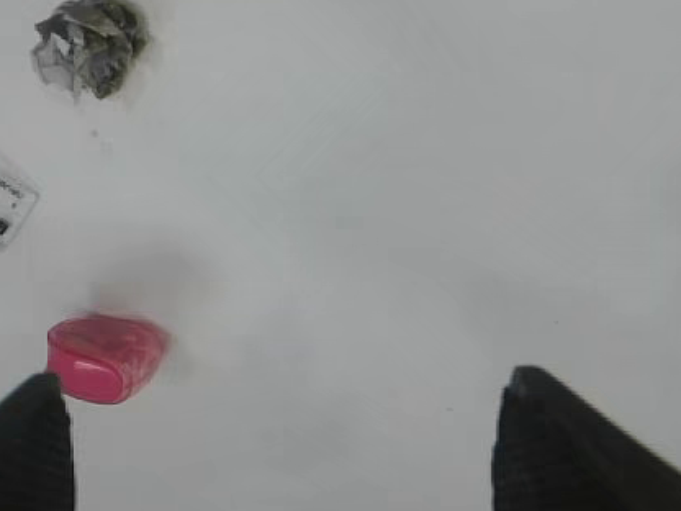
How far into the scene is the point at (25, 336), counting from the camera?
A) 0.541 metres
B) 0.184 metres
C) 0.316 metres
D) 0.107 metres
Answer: C
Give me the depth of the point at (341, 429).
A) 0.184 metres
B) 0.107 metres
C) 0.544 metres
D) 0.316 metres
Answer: D
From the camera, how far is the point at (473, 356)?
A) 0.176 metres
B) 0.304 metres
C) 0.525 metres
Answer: B
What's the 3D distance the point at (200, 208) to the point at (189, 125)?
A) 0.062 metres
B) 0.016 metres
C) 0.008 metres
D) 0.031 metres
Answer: D
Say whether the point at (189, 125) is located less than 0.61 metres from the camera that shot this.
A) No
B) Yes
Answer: B
